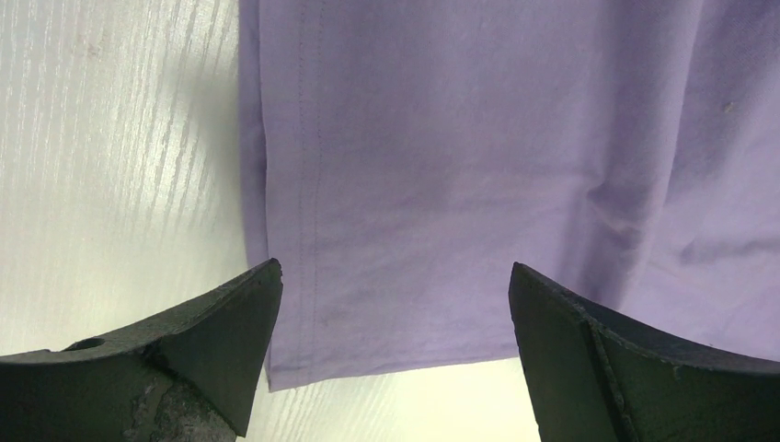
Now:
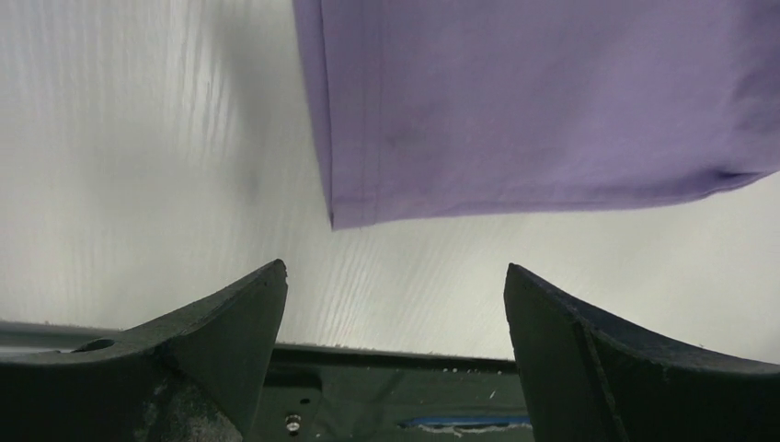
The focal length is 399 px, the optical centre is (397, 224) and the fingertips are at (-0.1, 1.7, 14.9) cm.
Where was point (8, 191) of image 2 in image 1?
out of view
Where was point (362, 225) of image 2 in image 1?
[297, 386]
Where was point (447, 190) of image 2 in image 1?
[373, 355]
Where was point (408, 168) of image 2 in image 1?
[339, 341]
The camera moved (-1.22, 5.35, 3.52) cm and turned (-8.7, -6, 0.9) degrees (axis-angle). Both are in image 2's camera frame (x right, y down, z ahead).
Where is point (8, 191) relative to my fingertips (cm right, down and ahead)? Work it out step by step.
In image 1: out of view, so can't triangulate
Depth by eye ≈ 15.3 cm
Right of the camera ≈ -15.1 cm
Down from the camera ≈ -1.3 cm
From the fingertips = (right, down, depth) - fingertips = (-15.1, -1.3, 15.3) - (-0.1, 1.7, 14.9) = (-15.0, -3.0, 0.4) cm
Between the fingers? no
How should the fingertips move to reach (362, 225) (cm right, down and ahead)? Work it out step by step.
In image 1: (297, 386)
Lens distortion: small
With the camera's turn undone = (297, 386) rotated by (8.7, 6, -0.9) degrees = (346, 318)
Parallax in y = 318 - 225 = 93 px
Pixels from centre = 318 - 224 = 94 px
Depth = (focal length * move down - pixels from centre * move ahead) / parallax = (399 * 5.35 - 94 * 3.52) / 93 = (2134.65 - 330.88) / 93 = 1803.77 / 93 = 19.4 cm
Right of the camera = (x - centre x) * depth / focal length = (362 - 397) * 19.4 / 399 = -1.7 cm
Down from the camera = (y - centre y) * depth / focal length = (225 - 224) * 19.4 / 399 = 0.0 cm
From the fingertips = (right, down, depth) - fingertips = (-1.7, 0.0, 19.4) - (-0.1, 1.7, 14.9) = (-1.6, -1.7, 4.5) cm
Between the fingers? no
